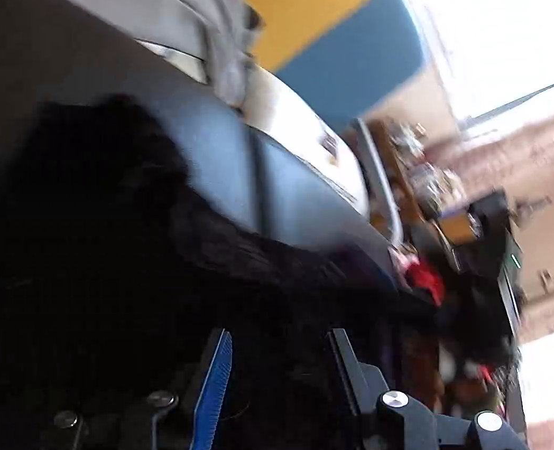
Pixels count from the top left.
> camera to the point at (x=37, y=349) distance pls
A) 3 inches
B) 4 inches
B)
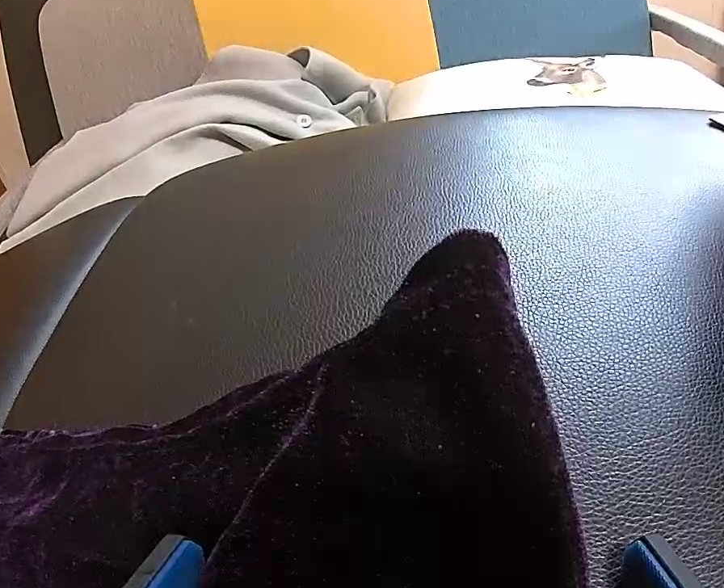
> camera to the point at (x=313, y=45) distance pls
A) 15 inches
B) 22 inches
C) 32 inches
C)
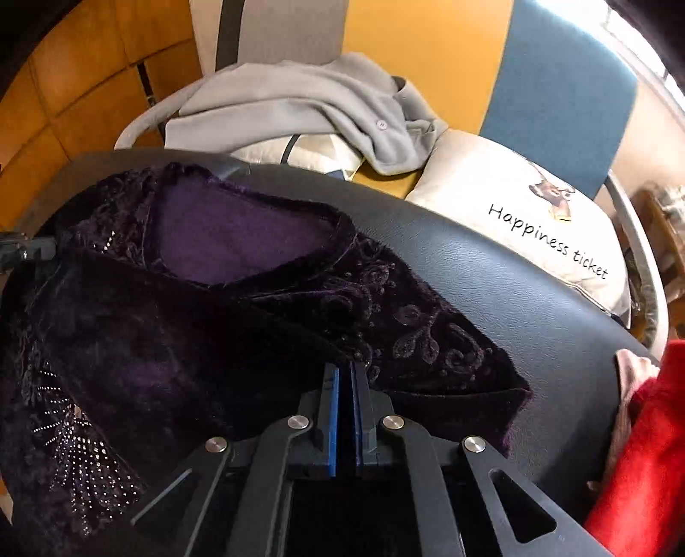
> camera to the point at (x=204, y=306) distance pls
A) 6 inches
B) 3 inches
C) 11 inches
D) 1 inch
A)
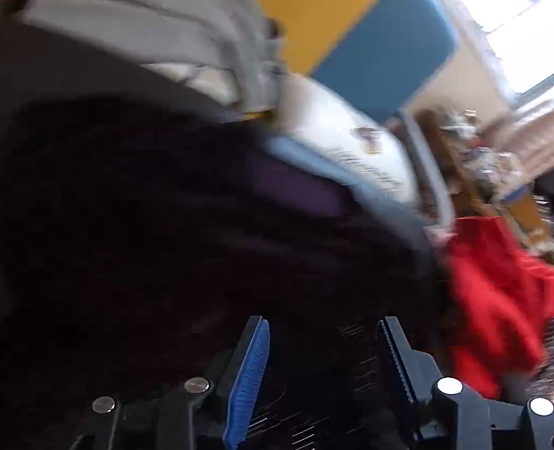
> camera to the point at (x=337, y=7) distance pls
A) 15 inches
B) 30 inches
B)
